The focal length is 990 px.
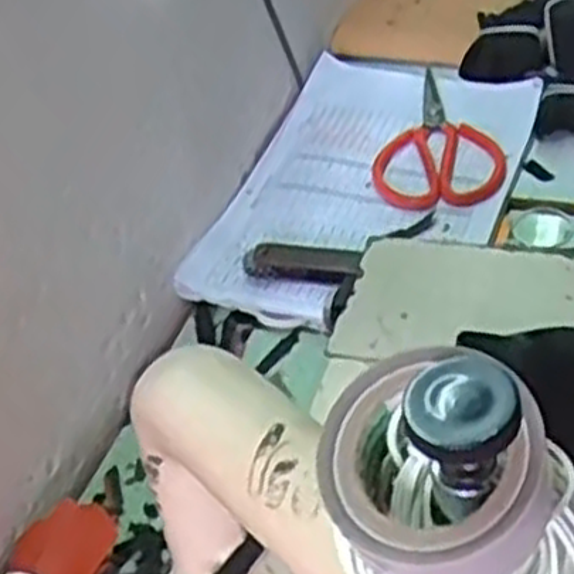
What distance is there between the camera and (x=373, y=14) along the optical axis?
3.131ft

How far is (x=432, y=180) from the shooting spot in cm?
76.6

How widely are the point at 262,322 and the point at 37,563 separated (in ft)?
0.741

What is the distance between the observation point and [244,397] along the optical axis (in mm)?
345

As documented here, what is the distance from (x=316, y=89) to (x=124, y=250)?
0.927ft

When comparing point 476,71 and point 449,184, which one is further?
point 476,71

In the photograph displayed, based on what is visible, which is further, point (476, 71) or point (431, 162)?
point (476, 71)

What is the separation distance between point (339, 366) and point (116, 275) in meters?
0.224

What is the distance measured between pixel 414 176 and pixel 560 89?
0.141m

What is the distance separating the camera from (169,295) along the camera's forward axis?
0.720 m

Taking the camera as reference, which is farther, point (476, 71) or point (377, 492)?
point (476, 71)

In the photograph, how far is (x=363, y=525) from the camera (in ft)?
0.678

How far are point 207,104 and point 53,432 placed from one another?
27.9 cm

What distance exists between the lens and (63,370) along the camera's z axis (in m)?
0.627

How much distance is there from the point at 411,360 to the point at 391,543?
41 millimetres

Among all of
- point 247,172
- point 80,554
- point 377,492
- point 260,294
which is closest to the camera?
point 377,492

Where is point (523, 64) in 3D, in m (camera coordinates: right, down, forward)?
(0.211, -0.198, 0.858)

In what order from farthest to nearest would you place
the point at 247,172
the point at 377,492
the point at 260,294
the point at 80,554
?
the point at 247,172 > the point at 260,294 > the point at 80,554 > the point at 377,492

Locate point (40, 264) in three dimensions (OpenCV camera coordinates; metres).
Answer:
(-0.143, -0.014, 0.595)

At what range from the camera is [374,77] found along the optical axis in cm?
87.1

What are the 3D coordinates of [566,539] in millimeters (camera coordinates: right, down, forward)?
(61, 55, 218)

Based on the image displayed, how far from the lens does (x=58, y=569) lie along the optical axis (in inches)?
22.56

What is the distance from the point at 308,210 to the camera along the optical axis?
775 mm
